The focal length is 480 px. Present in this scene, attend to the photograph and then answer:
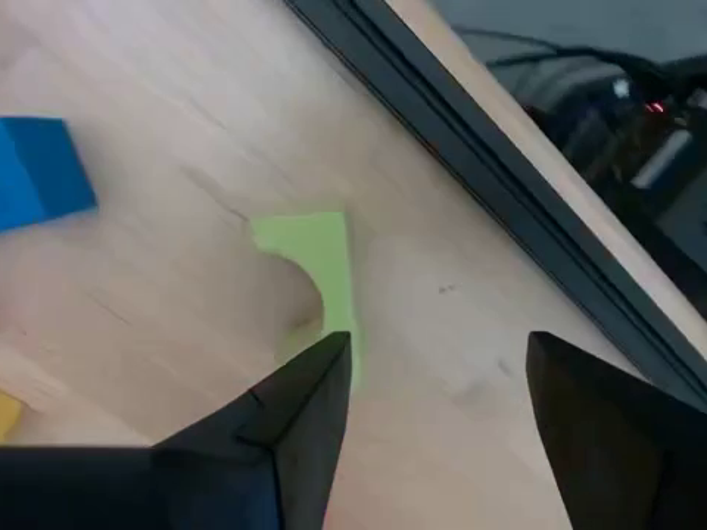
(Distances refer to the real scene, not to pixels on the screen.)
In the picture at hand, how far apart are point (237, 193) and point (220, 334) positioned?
0.06m

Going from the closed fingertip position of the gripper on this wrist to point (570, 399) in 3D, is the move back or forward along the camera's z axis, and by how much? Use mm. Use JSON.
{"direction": "back", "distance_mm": 28}

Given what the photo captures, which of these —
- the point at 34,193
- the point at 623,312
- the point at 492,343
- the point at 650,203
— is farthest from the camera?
the point at 650,203

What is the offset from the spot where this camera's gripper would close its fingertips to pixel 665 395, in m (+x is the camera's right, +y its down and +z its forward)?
(0.028, 0.001, -0.039)

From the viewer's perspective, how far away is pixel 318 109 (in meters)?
0.16

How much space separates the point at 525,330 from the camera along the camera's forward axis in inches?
7.27

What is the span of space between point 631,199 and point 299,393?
57.5 cm

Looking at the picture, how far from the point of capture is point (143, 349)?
0.19 m

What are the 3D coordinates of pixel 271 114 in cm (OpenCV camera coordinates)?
(-2.7, -5.1, 16.2)

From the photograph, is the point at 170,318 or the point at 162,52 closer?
the point at 162,52

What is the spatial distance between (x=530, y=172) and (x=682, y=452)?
11.1 centimetres

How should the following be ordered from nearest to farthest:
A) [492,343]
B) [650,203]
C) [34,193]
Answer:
[34,193] → [492,343] → [650,203]

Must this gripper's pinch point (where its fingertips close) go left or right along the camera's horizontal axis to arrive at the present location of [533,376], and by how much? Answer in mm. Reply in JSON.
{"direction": "right", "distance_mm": 18}

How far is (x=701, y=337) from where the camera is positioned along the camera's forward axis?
17.2cm

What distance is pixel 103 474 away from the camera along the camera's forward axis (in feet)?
0.12

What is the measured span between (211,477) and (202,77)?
0.14 m

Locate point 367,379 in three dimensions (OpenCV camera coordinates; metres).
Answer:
(0.006, 0.046, 0.190)

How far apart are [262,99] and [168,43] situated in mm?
33

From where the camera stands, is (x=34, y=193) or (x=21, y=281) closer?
(x=34, y=193)

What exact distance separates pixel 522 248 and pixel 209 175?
11.4 cm

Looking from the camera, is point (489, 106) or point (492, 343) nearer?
point (489, 106)

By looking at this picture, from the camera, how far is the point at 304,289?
17.9cm

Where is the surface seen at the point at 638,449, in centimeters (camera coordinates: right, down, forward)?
(3.9, 2.5, 6.1)

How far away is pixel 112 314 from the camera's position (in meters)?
0.18

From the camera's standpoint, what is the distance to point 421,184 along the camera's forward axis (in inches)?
6.63

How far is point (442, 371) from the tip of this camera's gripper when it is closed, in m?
0.09

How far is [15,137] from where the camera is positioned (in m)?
0.14
